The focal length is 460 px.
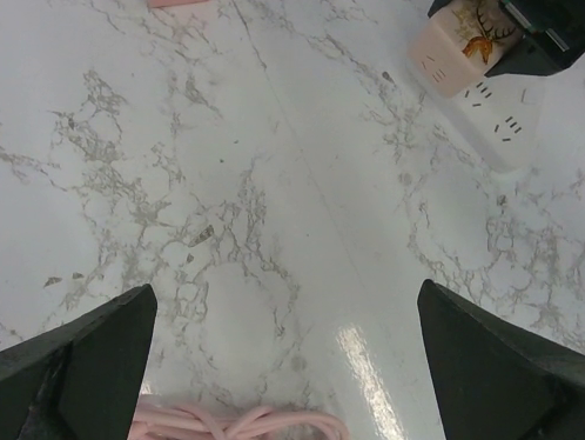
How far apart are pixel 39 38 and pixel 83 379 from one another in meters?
0.43

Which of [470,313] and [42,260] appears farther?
[42,260]

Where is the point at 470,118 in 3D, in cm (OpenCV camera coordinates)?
(16.3, -9.3, 42.4)

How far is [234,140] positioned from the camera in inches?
16.64

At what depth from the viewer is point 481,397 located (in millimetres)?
99

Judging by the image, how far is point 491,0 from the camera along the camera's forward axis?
34.0 cm

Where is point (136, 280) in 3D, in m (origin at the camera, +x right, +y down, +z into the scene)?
(-0.130, 0.050, 0.380)

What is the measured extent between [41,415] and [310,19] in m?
0.46

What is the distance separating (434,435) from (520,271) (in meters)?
0.17

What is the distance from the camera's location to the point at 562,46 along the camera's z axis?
0.28 m

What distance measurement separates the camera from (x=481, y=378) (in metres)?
0.10

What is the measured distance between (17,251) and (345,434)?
0.30 metres

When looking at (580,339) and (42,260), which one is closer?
(42,260)

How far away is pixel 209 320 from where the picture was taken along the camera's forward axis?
0.38m

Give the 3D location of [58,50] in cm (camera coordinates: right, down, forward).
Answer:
(-21.5, -15.6, 42.5)

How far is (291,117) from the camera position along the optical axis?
43.6cm

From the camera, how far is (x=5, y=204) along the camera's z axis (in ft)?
1.26

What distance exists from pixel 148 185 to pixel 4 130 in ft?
0.44

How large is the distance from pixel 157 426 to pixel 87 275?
0.14 m

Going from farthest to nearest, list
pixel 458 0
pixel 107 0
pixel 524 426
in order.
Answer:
1. pixel 107 0
2. pixel 458 0
3. pixel 524 426

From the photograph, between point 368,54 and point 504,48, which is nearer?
point 504,48

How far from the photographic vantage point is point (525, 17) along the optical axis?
28.0cm

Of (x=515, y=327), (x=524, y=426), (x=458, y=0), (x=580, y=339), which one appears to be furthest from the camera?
(x=580, y=339)
